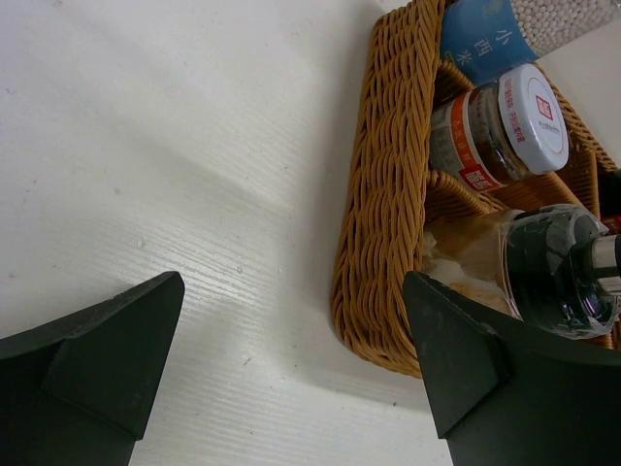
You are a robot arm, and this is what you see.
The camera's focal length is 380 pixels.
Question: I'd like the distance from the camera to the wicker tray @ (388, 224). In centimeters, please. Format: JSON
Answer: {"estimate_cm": 20.0}

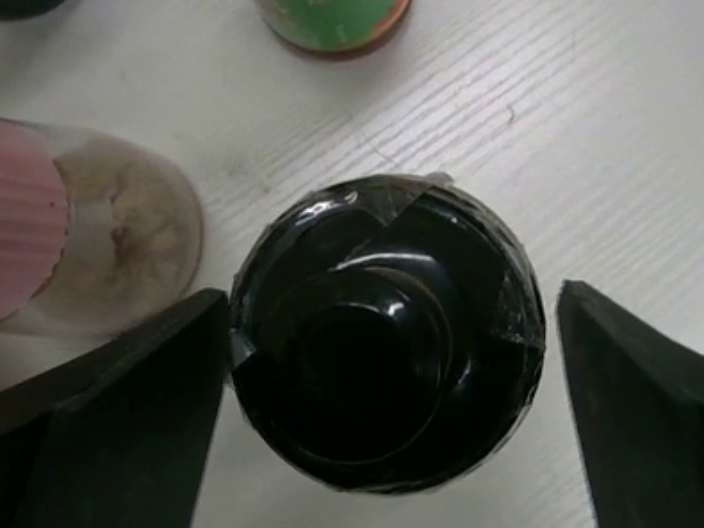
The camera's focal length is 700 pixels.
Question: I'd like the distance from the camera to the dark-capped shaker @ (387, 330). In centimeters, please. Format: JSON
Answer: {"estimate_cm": 10.3}

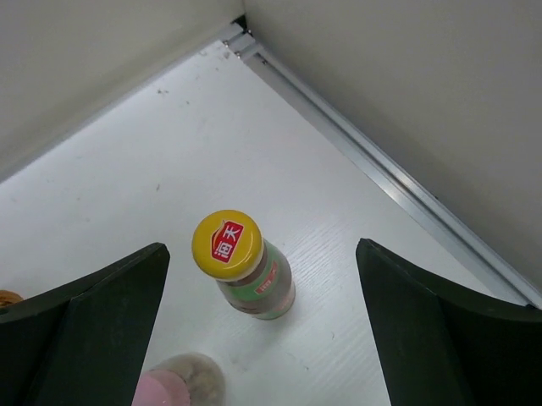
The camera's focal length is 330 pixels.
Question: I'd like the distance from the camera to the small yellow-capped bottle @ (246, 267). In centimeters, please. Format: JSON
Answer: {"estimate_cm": 15.1}

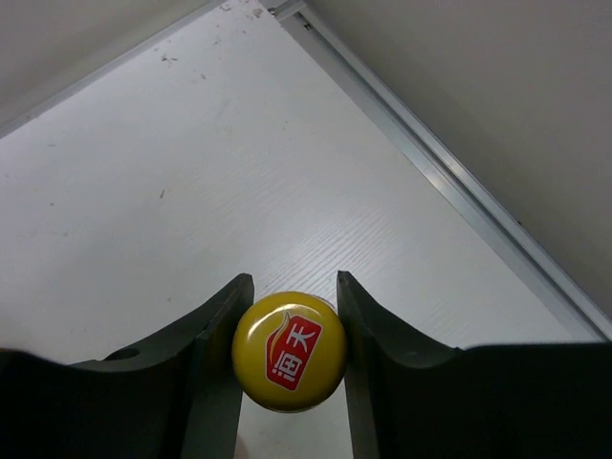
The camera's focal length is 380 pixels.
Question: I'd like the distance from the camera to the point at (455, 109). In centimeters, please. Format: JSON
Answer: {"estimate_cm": 33.7}

